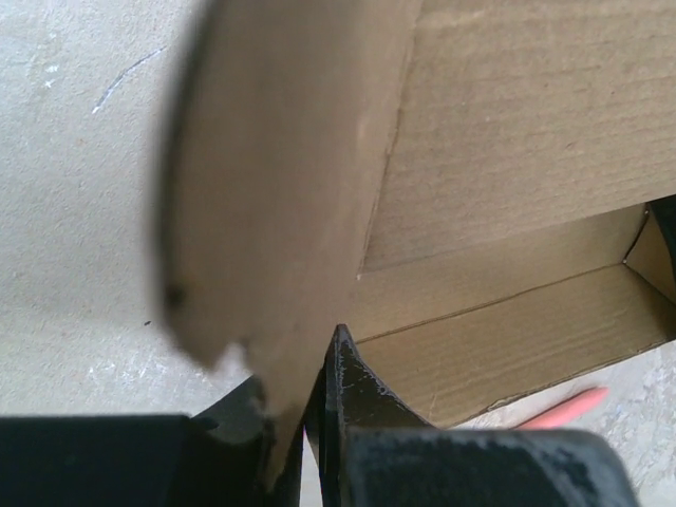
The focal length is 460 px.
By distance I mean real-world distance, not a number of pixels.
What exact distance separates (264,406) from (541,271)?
0.169 metres

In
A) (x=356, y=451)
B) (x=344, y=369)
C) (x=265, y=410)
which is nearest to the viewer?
(x=356, y=451)

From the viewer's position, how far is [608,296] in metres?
0.206

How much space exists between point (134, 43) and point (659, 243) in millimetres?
236

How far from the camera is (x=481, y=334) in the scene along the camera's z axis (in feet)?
0.639

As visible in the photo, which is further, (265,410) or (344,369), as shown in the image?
(344,369)

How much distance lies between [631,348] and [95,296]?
0.709 ft

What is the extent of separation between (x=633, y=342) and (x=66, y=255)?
0.748 feet

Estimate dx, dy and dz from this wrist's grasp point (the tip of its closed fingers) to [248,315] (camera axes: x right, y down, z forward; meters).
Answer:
(-0.032, 0.000, 0.042)

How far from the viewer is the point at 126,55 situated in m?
0.163

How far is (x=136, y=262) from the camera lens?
0.580ft

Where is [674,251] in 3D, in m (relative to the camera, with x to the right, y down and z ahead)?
(0.145, -0.001, 0.190)

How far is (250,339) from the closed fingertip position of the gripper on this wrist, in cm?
5.4

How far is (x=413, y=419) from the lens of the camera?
7.4 centimetres

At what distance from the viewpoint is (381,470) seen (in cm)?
3.1

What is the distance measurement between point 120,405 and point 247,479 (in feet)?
0.530

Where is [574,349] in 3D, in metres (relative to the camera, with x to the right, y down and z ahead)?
(0.099, 0.040, 0.186)

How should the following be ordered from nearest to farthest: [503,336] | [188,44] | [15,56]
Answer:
[15,56] → [188,44] → [503,336]

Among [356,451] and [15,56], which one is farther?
[15,56]

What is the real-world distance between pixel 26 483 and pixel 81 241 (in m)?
0.156

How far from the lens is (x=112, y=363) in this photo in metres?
0.179

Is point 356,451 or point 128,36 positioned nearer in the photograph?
point 356,451

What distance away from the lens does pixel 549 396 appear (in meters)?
0.305

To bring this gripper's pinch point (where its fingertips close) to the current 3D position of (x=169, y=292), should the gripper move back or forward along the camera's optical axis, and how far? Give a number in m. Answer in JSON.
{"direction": "forward", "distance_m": 0.036}

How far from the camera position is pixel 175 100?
173 millimetres

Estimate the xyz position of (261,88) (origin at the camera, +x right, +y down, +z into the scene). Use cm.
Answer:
(-2.9, -6.4, 17.6)

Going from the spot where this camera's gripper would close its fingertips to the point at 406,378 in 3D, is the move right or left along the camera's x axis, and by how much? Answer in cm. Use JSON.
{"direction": "right", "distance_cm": 3.2}
